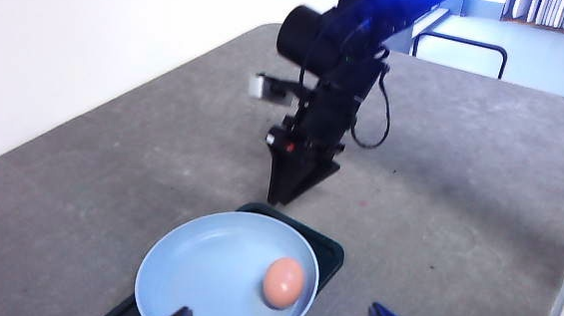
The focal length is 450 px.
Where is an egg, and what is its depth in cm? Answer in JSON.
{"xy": [284, 277], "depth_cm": 49.4}
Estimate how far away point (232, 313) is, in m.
0.502
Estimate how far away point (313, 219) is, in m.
0.622
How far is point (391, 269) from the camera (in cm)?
55.3
